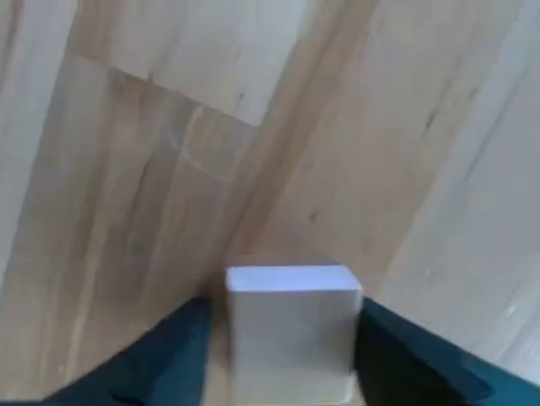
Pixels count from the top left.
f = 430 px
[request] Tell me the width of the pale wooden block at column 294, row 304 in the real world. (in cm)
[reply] 2.7 centimeters
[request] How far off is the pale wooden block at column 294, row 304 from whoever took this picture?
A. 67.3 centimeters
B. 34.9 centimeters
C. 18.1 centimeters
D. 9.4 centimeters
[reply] D. 9.4 centimeters
